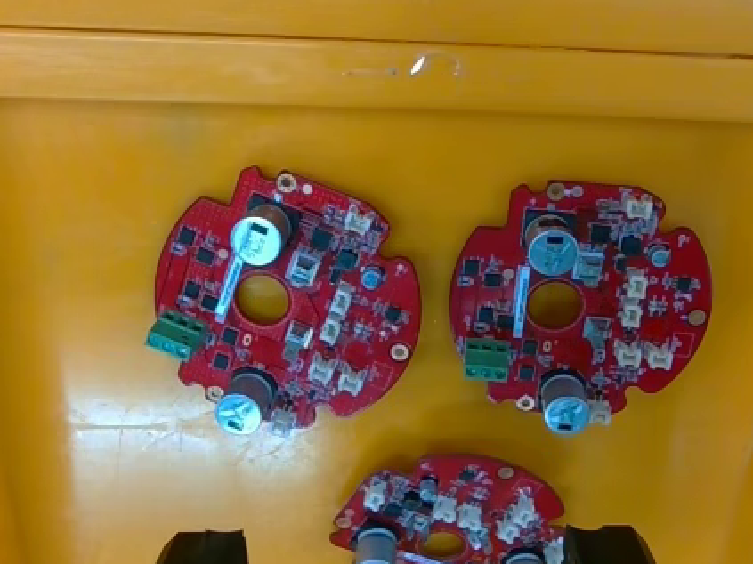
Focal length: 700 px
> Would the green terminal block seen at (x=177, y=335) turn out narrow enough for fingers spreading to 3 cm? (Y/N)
Y
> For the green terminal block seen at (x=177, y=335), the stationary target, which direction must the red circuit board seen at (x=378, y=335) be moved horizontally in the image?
left
